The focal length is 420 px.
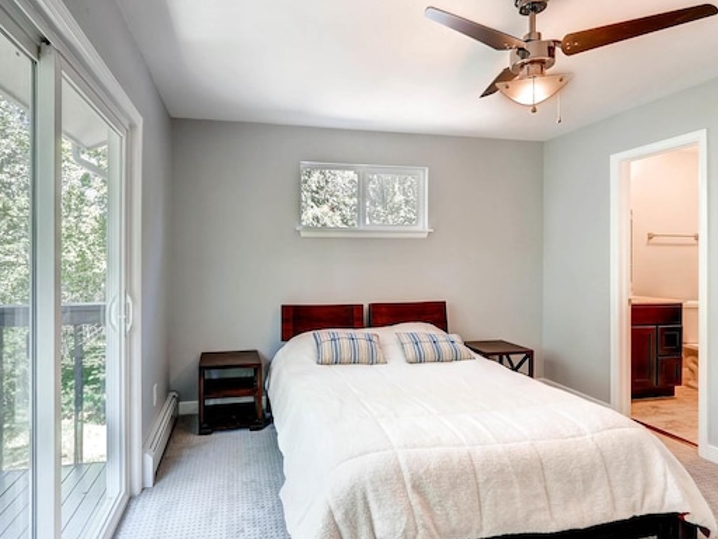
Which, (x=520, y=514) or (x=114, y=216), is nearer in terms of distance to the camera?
(x=520, y=514)

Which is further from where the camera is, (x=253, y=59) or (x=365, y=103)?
(x=365, y=103)

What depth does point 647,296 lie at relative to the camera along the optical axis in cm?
471

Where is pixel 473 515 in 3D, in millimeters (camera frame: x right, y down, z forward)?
(424, 929, 1641)

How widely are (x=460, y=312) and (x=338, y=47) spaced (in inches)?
105

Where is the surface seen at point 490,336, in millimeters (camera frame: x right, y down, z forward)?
(1248, 640, 4169)

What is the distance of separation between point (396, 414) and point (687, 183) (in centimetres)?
461

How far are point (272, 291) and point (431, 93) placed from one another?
1.99 m

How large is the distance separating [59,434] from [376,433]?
1185 mm

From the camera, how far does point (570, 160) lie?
400 cm

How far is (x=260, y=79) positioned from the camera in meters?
2.63

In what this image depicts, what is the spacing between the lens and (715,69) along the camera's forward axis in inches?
107

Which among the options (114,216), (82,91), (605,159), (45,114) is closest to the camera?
(45,114)

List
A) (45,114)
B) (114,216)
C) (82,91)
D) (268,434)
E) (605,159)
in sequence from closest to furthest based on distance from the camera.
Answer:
(45,114) → (82,91) → (114,216) → (268,434) → (605,159)

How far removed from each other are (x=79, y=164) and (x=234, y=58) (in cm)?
115

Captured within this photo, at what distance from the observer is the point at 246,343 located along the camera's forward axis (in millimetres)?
3502

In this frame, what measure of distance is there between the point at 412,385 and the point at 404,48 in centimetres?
193

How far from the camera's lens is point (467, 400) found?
2.29 m

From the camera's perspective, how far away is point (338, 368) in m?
2.90

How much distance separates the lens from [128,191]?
2.13 metres

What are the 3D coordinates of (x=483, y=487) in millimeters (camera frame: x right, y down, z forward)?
(469, 837, 1671)

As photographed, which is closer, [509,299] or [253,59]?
[253,59]

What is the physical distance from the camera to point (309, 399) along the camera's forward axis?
2.26 metres
